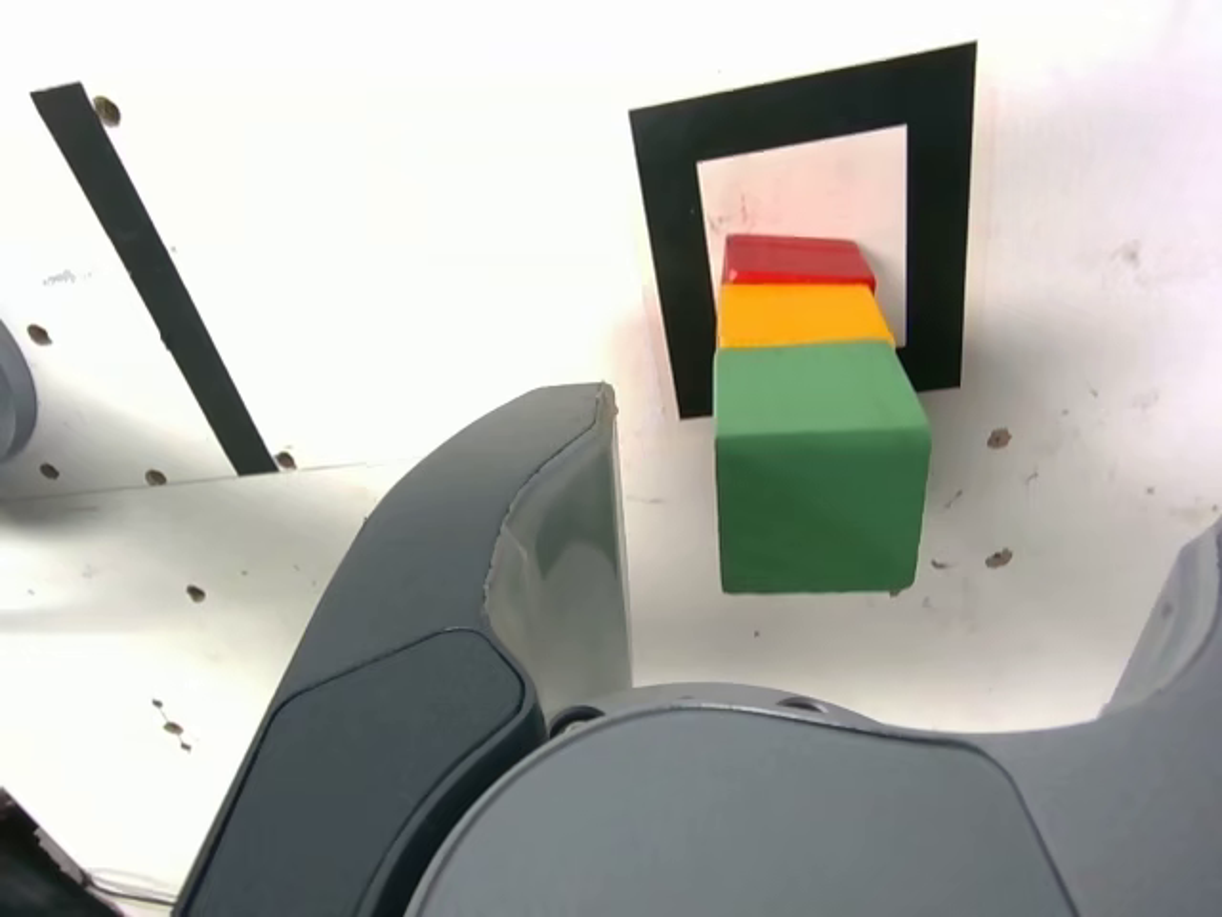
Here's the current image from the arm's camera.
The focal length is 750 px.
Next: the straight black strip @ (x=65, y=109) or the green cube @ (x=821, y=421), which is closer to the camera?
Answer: the green cube
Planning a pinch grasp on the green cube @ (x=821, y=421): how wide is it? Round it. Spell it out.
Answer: four centimetres
